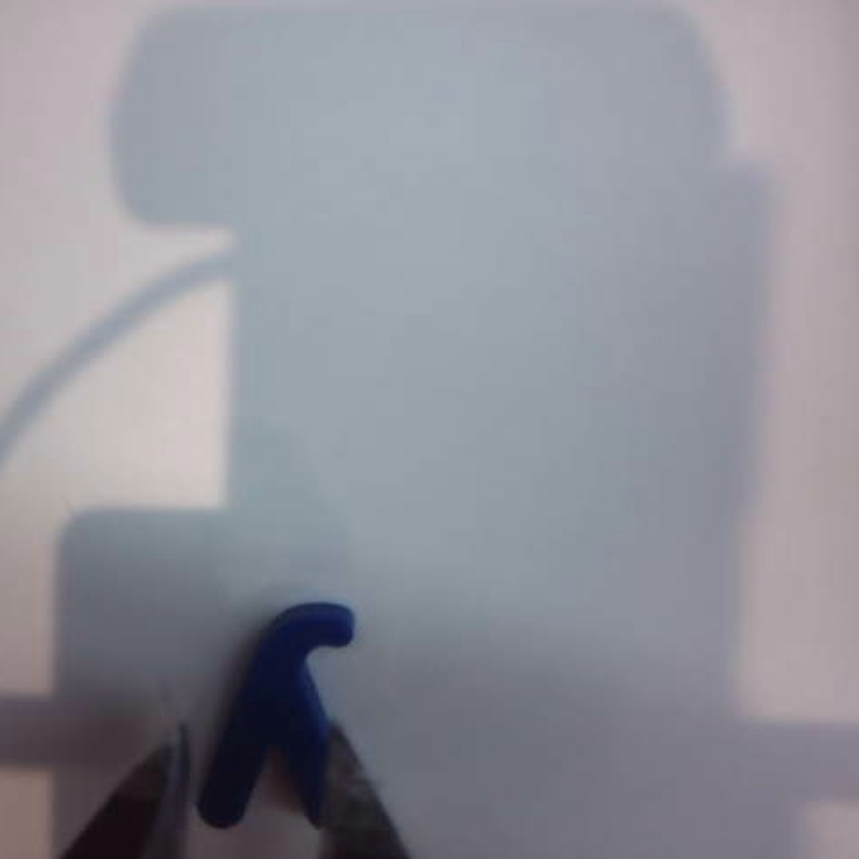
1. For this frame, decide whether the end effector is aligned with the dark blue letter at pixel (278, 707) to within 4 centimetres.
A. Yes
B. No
A.
